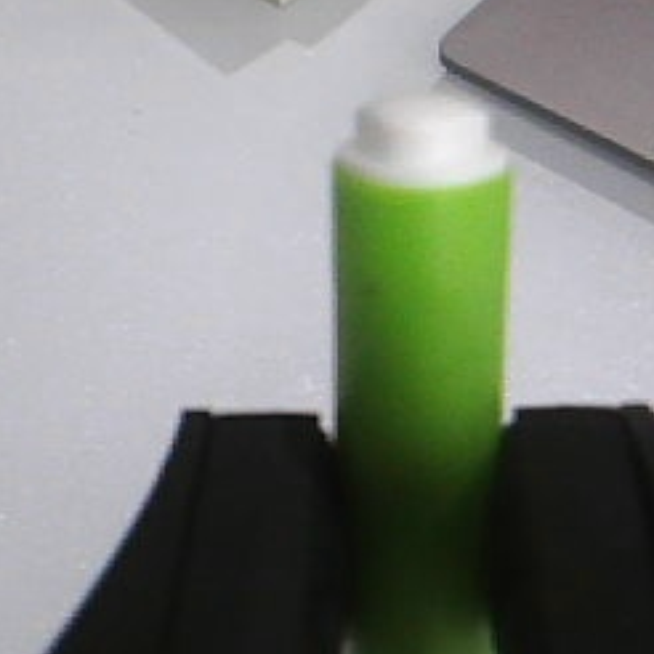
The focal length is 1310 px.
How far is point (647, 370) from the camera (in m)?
0.365
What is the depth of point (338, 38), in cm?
45.9
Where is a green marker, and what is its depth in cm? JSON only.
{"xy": [418, 179], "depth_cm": 10.0}
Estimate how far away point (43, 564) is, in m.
0.320
